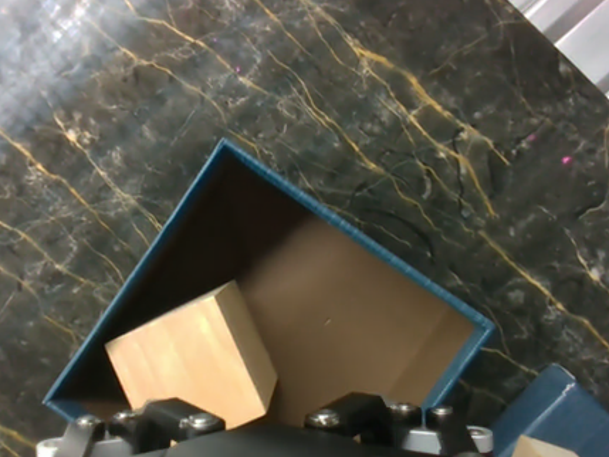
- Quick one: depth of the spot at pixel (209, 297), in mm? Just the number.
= 292
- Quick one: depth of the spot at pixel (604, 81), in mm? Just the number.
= 348
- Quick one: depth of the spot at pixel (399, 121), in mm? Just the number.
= 348
